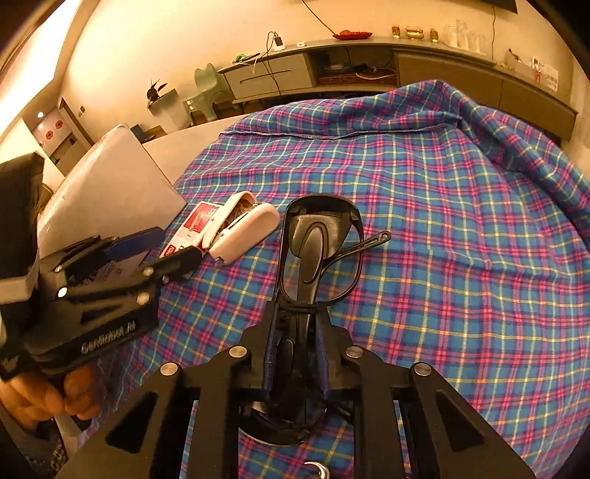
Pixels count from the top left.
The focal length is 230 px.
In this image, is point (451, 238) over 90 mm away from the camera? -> Yes
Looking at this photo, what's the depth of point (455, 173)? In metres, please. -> 0.146 m
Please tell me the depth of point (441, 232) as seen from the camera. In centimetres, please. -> 12.8 cm
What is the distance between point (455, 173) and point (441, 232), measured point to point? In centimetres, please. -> 6.6 cm
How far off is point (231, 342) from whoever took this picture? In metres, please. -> 0.133 m
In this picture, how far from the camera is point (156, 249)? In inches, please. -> 8.0 in
